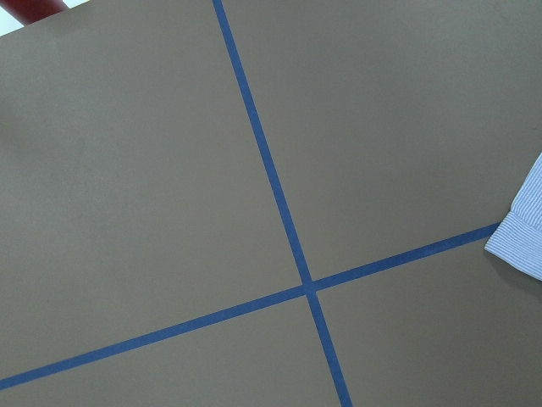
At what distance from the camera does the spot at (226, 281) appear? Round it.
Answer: 16 inches
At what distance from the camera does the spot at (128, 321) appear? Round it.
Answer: 16 inches
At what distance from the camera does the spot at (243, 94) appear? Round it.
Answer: 17 inches
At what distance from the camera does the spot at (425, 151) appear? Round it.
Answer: 15 inches
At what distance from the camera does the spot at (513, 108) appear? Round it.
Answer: 15 inches
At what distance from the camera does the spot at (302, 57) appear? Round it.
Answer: 17 inches
